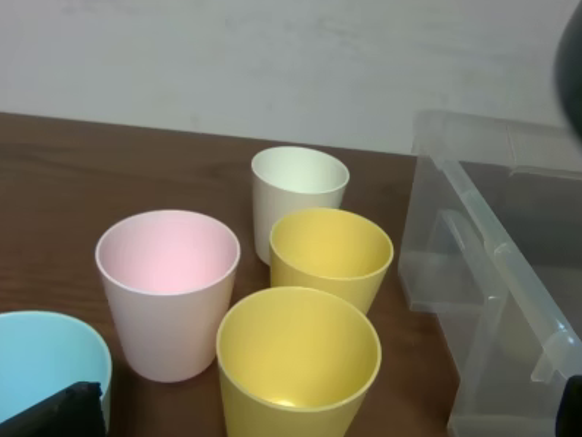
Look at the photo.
Find the true width of the pink cup at x=167, y=255. (Unit: centimeters) Digits only.
Answer:
6.2
Which is nearer in depth, the container at x=573, y=284 or the blue cup at x=8, y=358?
Answer:
blue cup
Please tell me whether the white cup at x=300, y=176 or the pink cup at x=167, y=255 is farther from the camera.
Answer:
white cup
length the pink cup at x=167, y=255 please
(Unit: centimeters) Digits only.
Answer:
10.0
